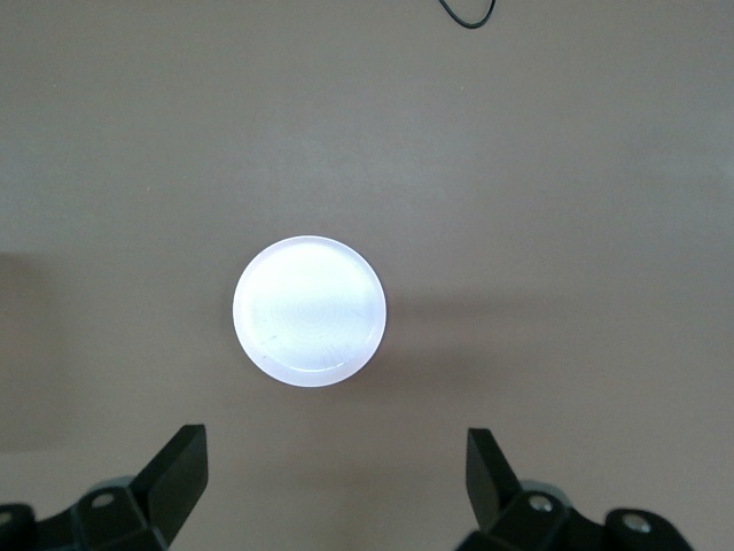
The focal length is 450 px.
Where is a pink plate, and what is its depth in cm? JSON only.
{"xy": [311, 309], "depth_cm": 54.9}
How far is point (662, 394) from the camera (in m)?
0.562
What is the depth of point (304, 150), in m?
0.535
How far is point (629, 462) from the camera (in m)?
0.570
